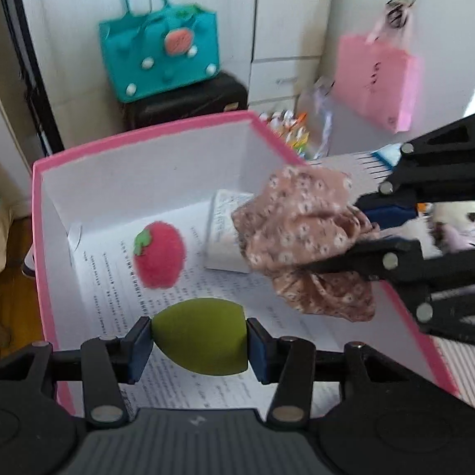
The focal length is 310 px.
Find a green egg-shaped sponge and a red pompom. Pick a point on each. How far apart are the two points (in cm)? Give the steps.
Green egg-shaped sponge: at (201, 334), depth ≈ 13.8 cm
Red pompom: at (160, 252), depth ≈ 24.9 cm
Offset across the image ≈ 4.9 cm
Depth offset = 24.9 - 13.8 = 11.1 cm
Distance = √(offset across the image² + depth offset²) = √(4.9² + 11.1²) = 12.1 cm
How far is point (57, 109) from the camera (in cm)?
79.8
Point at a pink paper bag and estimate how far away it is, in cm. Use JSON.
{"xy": [376, 80], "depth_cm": 73.8}
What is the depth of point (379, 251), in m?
0.120
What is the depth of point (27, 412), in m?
0.054
